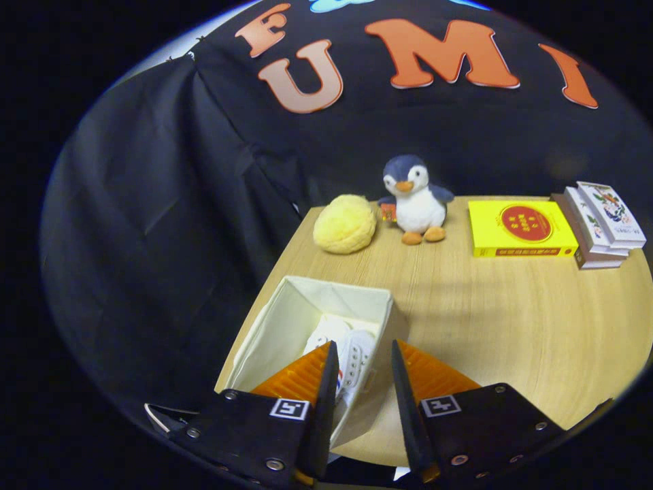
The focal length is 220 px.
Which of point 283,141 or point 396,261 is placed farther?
point 283,141

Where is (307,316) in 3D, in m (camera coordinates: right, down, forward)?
(-0.040, 0.153, 0.404)

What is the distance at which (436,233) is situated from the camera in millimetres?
449

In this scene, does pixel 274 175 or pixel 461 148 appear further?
pixel 274 175

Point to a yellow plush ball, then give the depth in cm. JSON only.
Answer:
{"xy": [345, 223], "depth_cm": 49.9}

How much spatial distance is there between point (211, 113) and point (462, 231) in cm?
107.7

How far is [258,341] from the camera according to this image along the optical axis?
1.032 ft

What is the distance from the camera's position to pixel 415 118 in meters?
0.50

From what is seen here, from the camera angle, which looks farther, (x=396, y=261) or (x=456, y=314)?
(x=396, y=261)

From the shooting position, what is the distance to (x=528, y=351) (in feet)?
0.68

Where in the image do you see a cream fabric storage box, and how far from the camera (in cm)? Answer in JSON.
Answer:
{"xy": [299, 299], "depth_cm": 39.0}

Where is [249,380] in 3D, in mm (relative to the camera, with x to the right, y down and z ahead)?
(-137, 248, 287)

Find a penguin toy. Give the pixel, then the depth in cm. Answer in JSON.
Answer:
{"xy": [414, 199], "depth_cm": 44.3}

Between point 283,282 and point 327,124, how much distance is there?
62.0 centimetres

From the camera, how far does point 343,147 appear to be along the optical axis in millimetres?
718

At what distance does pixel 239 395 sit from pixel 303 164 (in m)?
0.93

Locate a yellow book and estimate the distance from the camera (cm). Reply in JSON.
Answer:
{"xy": [520, 229], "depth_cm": 34.3}

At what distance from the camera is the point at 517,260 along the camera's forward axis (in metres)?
0.33

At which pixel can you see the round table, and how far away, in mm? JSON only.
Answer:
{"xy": [517, 319], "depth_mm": 259}

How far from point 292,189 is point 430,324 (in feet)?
2.79

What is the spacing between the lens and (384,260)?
49.7 cm

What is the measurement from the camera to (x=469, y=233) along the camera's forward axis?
442 millimetres
